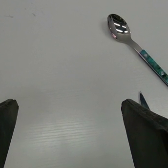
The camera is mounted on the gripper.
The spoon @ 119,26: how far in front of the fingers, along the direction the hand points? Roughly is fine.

240 mm.

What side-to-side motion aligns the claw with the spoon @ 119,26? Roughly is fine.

92 mm to the right.

